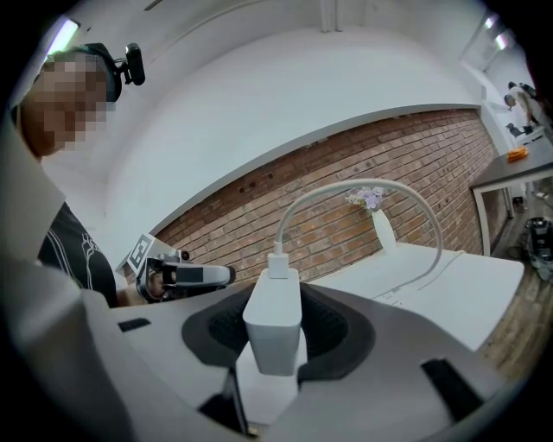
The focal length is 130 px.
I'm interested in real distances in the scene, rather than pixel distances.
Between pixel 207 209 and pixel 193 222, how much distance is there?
15.8 cm

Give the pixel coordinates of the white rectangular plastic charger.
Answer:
[274, 332]

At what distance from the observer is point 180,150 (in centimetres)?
71.9

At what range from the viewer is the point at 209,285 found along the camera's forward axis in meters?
0.152

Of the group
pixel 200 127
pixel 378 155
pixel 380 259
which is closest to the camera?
pixel 380 259

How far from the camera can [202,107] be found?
2.315 ft

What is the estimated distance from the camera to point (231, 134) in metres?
0.642

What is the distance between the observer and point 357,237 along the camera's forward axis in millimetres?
621

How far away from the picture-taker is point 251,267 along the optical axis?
2.419ft

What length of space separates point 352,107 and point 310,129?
29.4 centimetres

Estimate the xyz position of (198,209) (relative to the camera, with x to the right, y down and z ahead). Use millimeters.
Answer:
(-566, -77, 843)

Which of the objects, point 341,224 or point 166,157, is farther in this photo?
point 166,157

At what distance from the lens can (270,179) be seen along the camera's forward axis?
2.424ft

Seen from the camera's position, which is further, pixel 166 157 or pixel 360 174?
pixel 166 157

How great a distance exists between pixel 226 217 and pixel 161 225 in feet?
1.879

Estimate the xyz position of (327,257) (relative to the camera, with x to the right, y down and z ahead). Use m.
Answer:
(0.262, 0.198, 0.649)

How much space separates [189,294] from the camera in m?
0.153

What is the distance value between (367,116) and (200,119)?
106.3 cm
